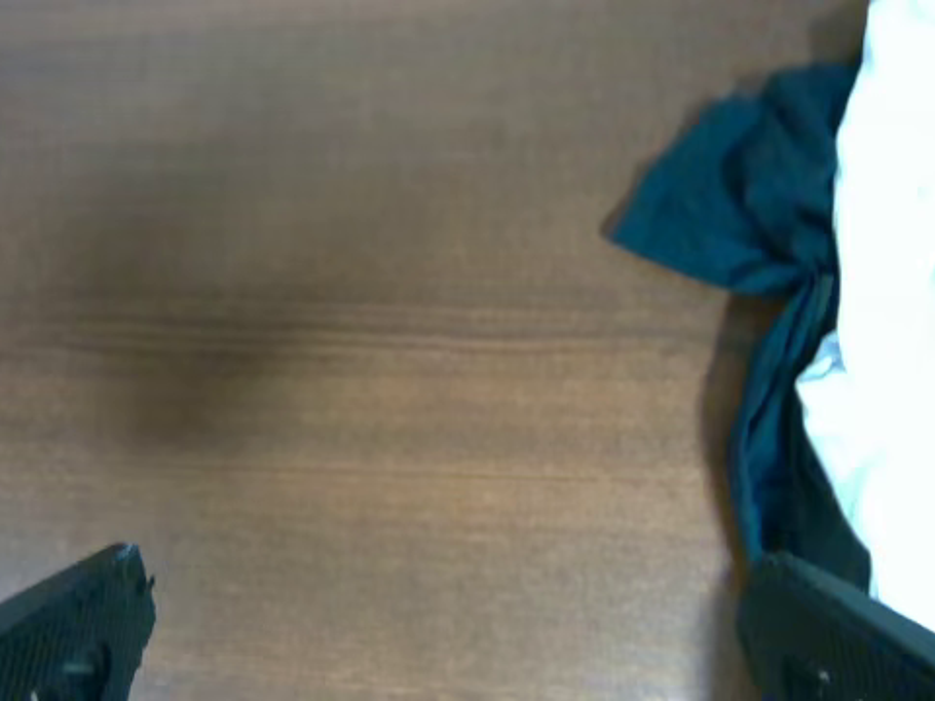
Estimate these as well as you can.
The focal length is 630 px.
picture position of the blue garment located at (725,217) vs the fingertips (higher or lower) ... higher
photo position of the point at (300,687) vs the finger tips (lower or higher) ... lower
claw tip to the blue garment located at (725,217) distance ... 346 mm
